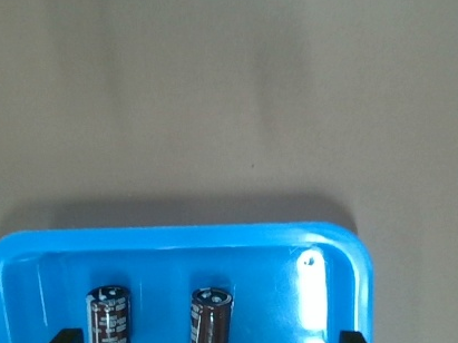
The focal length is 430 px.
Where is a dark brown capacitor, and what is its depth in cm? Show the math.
Location: (211, 303)
Endpoints: (190, 334), (227, 338)
Span in the image = √((227 - 190)² + (338 - 334)²) = 37 px
True span ≈ 2.5 cm
Depth = focal length · true span / span in the image = 430 · 2.5 / 37 = 29.1 cm
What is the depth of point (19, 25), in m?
0.289
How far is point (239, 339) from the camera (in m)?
0.325
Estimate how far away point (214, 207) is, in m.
0.307
